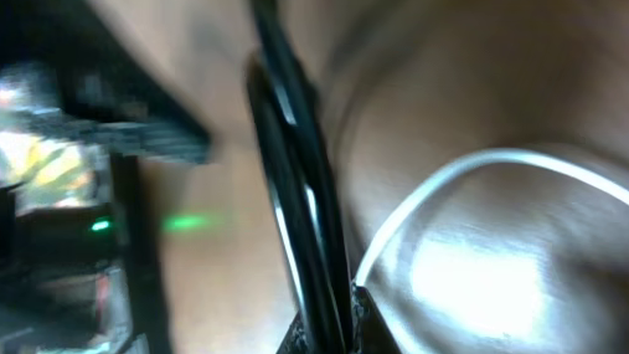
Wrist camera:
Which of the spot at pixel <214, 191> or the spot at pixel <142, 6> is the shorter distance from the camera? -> The spot at pixel <214, 191>.
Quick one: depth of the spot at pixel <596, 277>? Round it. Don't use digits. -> Ten centimetres.
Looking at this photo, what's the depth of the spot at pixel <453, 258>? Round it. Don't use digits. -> Thirteen centimetres.
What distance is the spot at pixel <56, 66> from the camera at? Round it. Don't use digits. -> Thirteen centimetres.
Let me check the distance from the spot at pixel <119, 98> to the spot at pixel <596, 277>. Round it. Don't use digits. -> Fifteen centimetres.
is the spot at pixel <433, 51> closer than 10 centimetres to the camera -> Nope.
